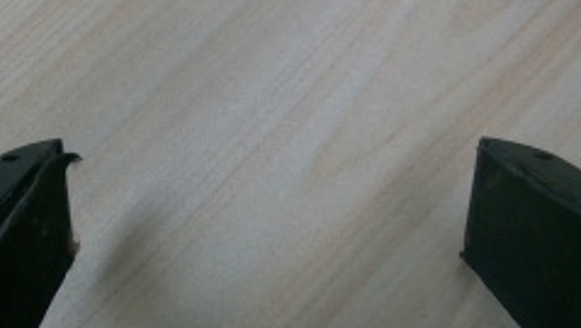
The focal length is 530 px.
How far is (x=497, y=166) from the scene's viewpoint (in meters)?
0.087

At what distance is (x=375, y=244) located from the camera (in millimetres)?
116

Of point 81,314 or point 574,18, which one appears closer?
point 81,314

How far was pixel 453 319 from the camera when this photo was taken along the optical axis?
4.39 inches

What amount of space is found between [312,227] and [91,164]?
0.053 m

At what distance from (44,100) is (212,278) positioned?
0.200ft

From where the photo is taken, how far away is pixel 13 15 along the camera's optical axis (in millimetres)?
132

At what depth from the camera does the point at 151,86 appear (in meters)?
0.126

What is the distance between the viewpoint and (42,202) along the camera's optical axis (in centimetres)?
7.9

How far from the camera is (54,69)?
12.8 centimetres

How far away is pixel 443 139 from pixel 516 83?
0.022 metres

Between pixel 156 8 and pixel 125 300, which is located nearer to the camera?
pixel 125 300

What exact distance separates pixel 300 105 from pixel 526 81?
0.052 meters

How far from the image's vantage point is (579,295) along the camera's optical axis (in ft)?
0.243

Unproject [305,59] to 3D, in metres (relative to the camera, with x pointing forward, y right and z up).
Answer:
(0.128, 0.003, 0.025)

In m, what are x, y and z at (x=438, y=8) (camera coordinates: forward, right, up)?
(0.132, 0.036, 0.038)

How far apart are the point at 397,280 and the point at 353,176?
0.93 inches

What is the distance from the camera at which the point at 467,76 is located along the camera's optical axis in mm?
127

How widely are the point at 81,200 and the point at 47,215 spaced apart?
0.127ft

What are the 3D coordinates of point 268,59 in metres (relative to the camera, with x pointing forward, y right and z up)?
(0.128, -0.006, 0.026)
